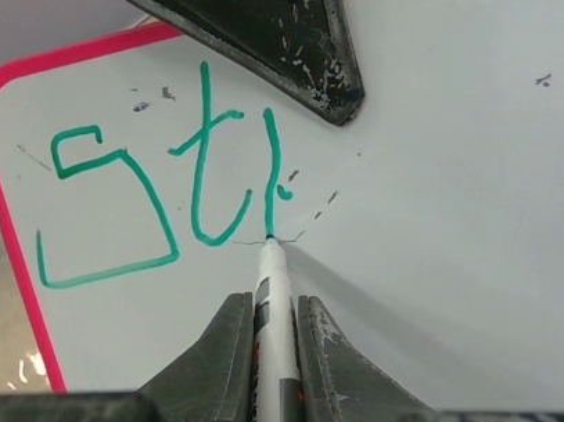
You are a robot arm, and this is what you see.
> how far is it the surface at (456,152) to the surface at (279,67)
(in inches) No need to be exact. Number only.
2
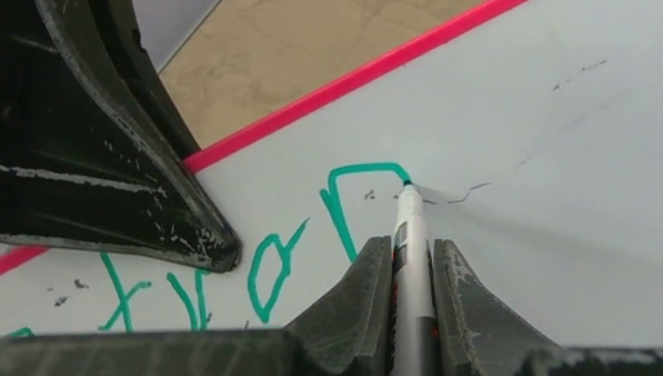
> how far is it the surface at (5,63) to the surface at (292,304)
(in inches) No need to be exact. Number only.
4
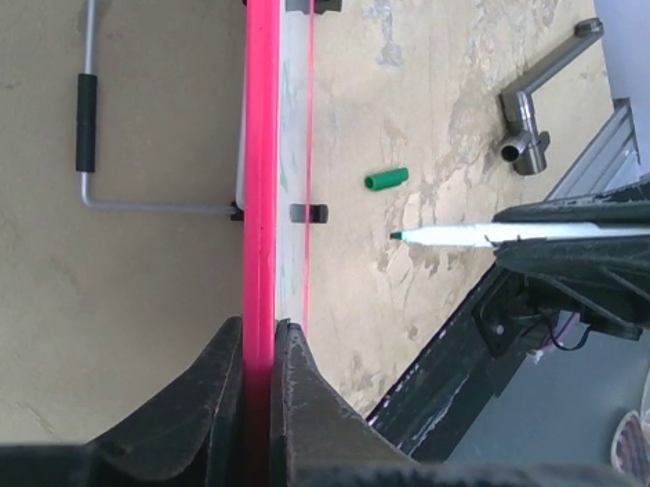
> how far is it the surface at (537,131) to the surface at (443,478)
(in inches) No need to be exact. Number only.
24
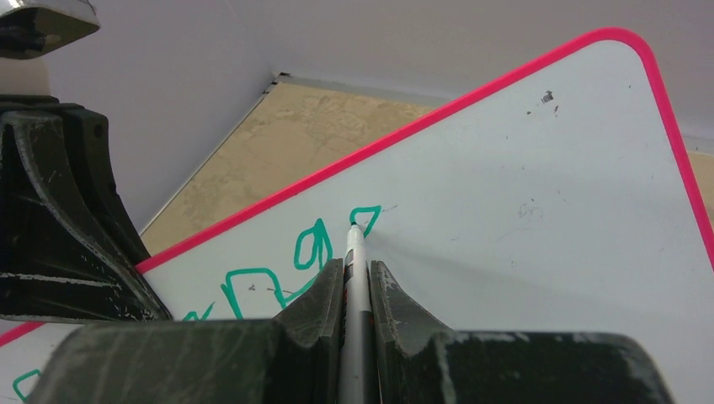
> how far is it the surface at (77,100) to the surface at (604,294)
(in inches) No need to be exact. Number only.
28
